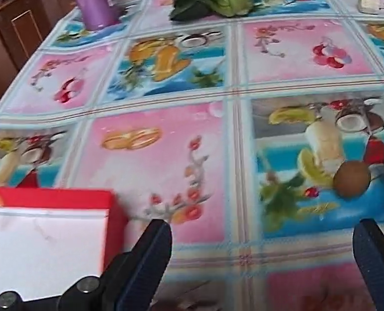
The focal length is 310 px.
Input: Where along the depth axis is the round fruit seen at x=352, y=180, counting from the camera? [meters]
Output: 0.163 m
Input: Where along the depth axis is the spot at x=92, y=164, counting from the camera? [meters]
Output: 0.245 m
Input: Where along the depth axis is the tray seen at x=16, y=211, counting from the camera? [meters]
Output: 0.212 m
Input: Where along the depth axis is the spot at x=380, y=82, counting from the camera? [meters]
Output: 0.235 m
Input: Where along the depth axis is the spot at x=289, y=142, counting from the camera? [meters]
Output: 0.215 m
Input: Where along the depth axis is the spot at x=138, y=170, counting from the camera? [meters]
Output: 0.230 m
